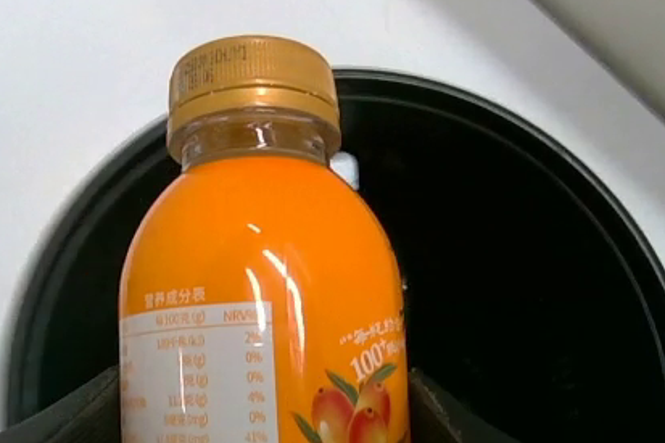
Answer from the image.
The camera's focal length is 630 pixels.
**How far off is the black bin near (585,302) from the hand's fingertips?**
16.3 cm

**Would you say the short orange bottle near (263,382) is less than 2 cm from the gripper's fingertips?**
no

